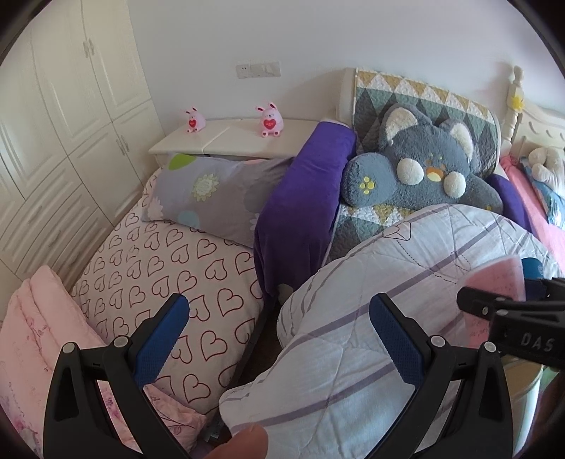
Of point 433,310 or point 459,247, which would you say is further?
point 459,247

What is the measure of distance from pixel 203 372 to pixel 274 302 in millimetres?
326

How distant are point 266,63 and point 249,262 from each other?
980mm

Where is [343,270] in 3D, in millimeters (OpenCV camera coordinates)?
(68, 39, 214)

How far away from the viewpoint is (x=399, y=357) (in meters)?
0.07

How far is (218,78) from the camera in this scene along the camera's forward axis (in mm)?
1019

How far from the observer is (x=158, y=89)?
118.3cm

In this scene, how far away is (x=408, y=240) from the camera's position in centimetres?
21.4

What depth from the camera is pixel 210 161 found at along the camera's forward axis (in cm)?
90.2

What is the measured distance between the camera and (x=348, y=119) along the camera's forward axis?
2.446ft

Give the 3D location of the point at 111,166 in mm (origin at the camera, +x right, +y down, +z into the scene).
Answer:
(-1176, -470, 1159)

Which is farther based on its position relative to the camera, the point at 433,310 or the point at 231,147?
the point at 231,147

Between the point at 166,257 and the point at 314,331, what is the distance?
77.9 cm

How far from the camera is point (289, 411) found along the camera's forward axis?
0.13 metres

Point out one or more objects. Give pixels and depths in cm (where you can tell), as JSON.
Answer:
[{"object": "cup", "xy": [494, 282]}, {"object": "heart-print bed", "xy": [159, 268], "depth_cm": 75.5}]

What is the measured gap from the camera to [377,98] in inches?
25.75

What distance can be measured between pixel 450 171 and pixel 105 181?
1.91 meters
